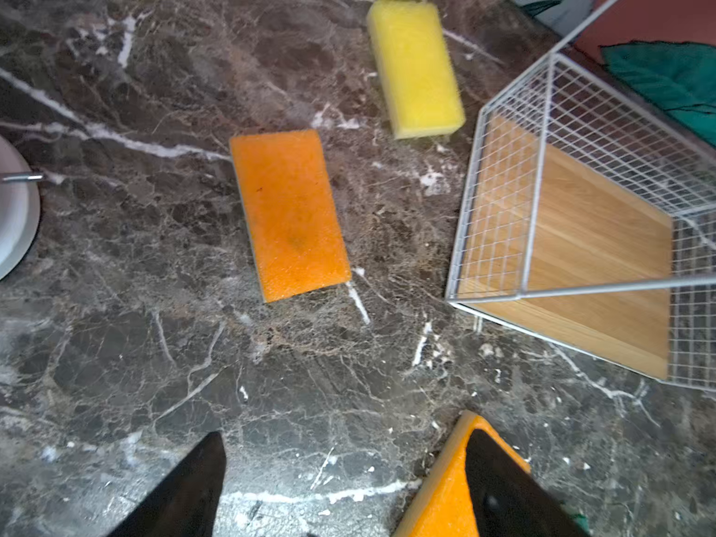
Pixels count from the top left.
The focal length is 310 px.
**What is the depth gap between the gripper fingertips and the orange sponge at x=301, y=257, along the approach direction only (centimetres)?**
14.9

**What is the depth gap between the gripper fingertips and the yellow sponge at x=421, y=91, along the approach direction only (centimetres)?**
26.1

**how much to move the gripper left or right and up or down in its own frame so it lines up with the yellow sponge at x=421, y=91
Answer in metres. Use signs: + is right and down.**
(0.071, -0.095)

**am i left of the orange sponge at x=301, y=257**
No

